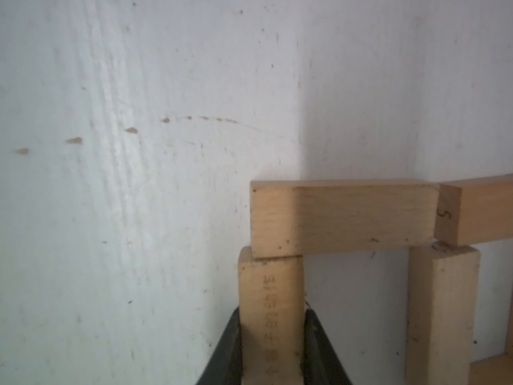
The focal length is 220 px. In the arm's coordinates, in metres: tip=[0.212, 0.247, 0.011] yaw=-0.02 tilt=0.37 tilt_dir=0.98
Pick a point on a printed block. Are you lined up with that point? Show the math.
Printed block: pixel (271, 342)
Spot straight below the gripper: (271, 323)
Gap right in the image ~ -0.002 m
Gap up in the image ~ 0.002 m
Image right, in the arm's axes = (cos(yaw), sin(yaw)) = (cos(-0.02), sin(-0.02)) = (1.000, -0.020)
Image up, in the arm's axes = (-sin(yaw), cos(yaw)) = (0.020, 1.000)
Move = gap right * image right + gap up * image up = -0.002 * (1.000, -0.020) + 0.002 * (0.020, 1.000) = (-0.002, 0.002) m
New position = tip + move = (0.212, 0.247) + (-0.002, 0.002) = (0.210, 0.249) m
Distance to move = sqrt((-0.002)**2 + 0.002**2) = 0.003 m
Lined up (within 0.02 m)? 0.003 < 0.02, so yes
